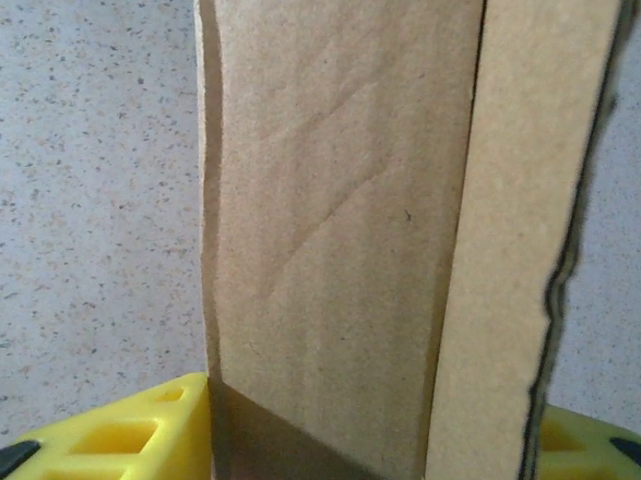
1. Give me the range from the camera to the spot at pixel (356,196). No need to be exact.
65 mm
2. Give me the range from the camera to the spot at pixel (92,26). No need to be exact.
243 mm
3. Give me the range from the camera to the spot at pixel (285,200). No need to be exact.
70 mm
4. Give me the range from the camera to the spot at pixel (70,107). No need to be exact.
238 mm
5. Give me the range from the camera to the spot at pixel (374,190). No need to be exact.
64 mm
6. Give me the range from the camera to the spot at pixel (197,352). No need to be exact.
265 mm
